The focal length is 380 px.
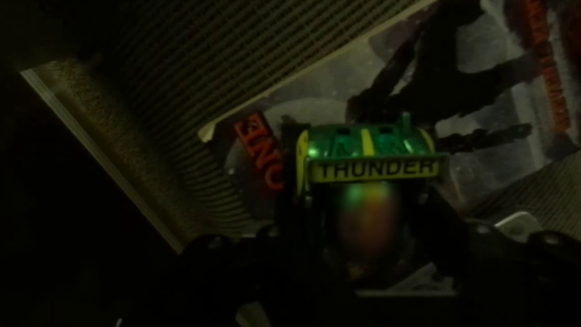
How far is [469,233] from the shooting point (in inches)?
4.87

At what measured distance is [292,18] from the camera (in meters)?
0.19

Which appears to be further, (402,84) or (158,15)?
(158,15)

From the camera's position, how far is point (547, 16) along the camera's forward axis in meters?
0.17

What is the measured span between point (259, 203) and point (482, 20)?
12.9 cm

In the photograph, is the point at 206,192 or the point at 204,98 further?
the point at 206,192

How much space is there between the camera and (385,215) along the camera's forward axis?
0.15 metres

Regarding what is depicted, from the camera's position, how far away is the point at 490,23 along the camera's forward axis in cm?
16.7

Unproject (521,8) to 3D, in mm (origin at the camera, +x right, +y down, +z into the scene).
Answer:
(100, -67, 165)

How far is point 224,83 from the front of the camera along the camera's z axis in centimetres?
20.3

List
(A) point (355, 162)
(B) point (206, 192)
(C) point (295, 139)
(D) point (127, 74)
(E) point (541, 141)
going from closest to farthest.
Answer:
1. (A) point (355, 162)
2. (C) point (295, 139)
3. (E) point (541, 141)
4. (D) point (127, 74)
5. (B) point (206, 192)

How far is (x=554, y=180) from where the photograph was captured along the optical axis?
0.828 ft

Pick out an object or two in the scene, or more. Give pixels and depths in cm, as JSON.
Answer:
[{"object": "toy car", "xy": [367, 142], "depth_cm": 14.7}]

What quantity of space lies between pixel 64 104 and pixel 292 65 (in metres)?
0.79

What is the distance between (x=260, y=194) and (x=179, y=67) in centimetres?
8.4

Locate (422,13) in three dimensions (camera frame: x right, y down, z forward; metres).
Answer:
(0.057, -0.064, 0.162)

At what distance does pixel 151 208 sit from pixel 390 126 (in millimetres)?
853

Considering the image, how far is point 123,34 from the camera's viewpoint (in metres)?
0.21
